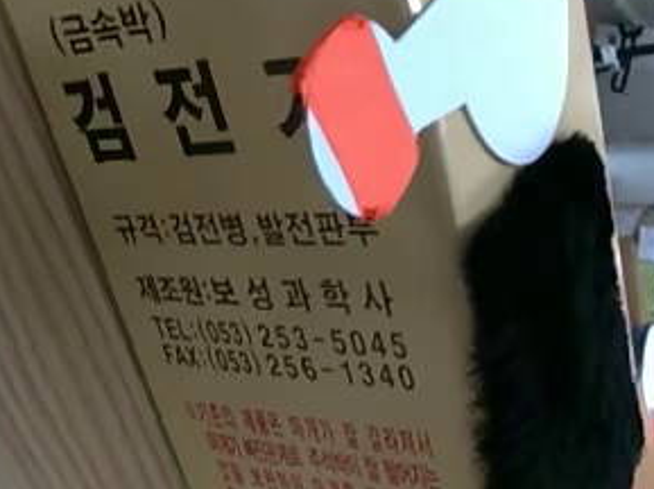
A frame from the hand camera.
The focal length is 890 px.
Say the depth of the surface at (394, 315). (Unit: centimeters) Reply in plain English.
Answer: Measured from the camera, the surface at (394, 315) is 18.3 cm away.
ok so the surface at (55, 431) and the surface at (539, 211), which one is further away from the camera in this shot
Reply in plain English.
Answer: Depth comparison of the surface at (55, 431) and the surface at (539, 211): the farther is the surface at (55, 431).
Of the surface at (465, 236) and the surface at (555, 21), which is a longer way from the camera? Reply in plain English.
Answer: Between the surface at (465, 236) and the surface at (555, 21), the object deeper in the scene is the surface at (555, 21).
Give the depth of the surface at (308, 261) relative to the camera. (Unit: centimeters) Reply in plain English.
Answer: The distance from the camera to the surface at (308, 261) is 18.9 cm.
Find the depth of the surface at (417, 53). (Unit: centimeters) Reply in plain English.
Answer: From the viewpoint of this photo, the surface at (417, 53) is 15.3 cm away.
